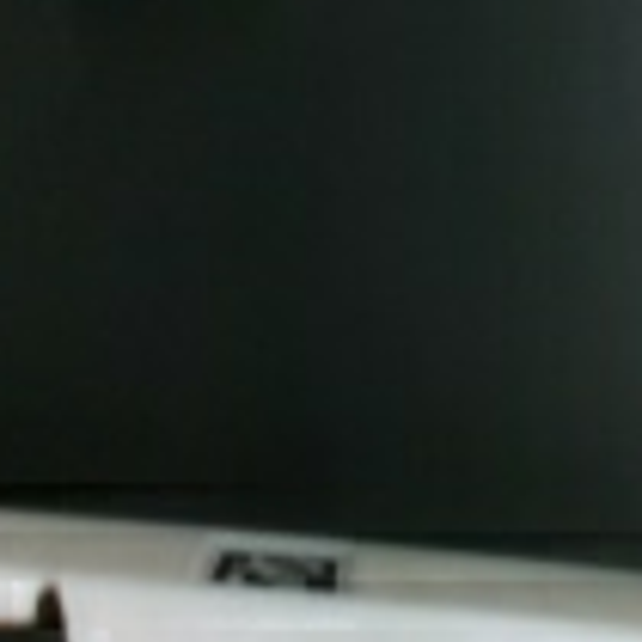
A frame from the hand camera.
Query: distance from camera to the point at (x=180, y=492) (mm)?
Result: 181 millimeters
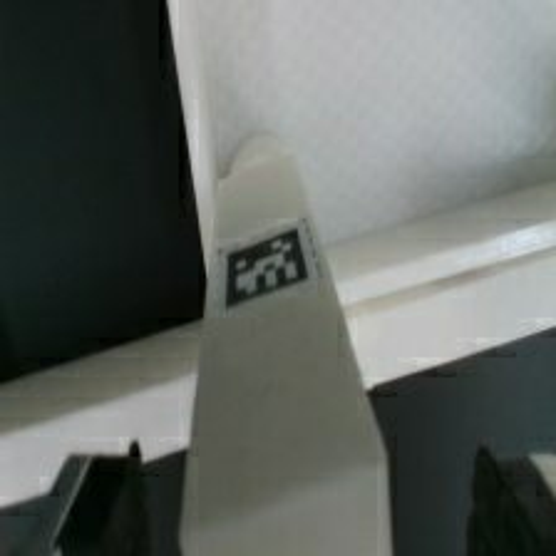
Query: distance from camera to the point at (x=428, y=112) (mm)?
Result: 176 millimeters
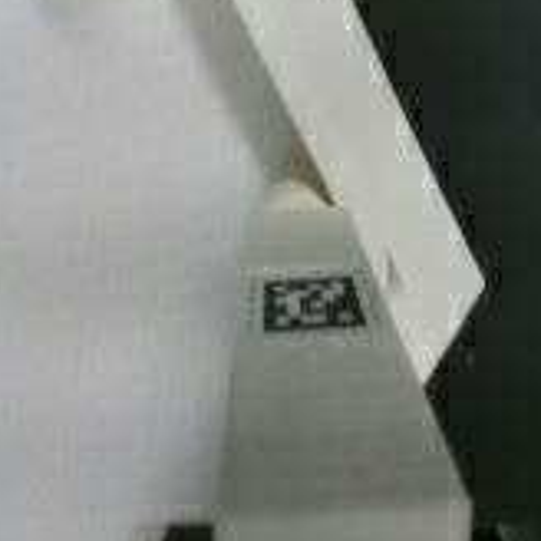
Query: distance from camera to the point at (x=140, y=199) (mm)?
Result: 190 millimeters
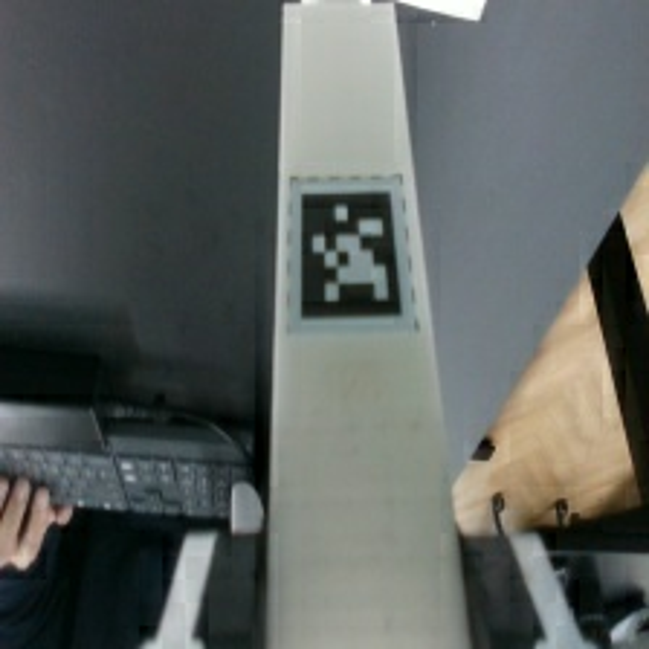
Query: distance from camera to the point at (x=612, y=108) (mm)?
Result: 298 millimeters
